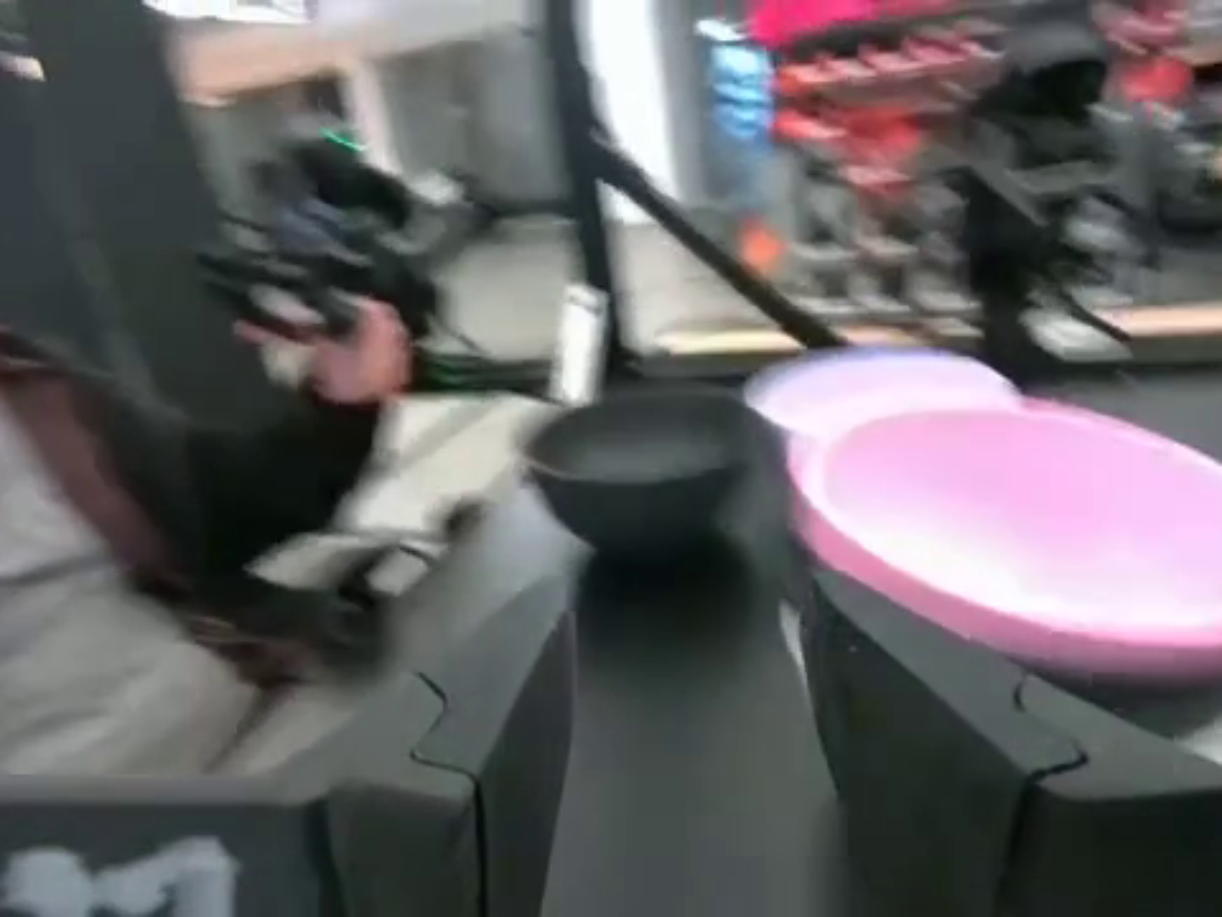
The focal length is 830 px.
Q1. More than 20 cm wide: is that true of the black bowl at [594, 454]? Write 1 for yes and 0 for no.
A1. 0

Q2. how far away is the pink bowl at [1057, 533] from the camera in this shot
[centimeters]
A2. 30.1 cm

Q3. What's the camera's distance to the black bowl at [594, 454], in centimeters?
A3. 55.2 cm

